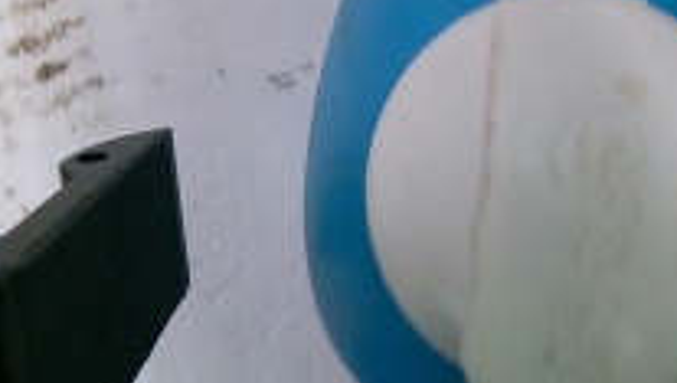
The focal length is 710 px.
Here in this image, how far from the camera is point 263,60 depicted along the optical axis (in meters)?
0.246

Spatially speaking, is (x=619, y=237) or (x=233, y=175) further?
(x=233, y=175)

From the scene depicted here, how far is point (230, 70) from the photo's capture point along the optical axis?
0.813 ft

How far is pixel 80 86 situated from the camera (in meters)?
0.254

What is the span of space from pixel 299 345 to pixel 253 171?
6.2 centimetres

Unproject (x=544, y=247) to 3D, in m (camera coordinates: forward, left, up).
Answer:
(0.080, -0.024, -0.006)

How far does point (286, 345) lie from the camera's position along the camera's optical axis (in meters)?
0.252

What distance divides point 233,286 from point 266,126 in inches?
2.22

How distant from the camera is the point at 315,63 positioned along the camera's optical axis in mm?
244

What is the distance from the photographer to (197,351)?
25.7 cm

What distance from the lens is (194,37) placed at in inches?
9.77

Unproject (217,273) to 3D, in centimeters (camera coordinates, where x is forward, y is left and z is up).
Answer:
(25.4, 4.1, -2.8)

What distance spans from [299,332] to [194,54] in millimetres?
102

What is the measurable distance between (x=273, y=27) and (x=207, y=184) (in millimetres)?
58

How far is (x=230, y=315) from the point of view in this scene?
0.834ft

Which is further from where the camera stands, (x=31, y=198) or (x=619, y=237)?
(x=31, y=198)

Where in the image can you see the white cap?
(570, 204)
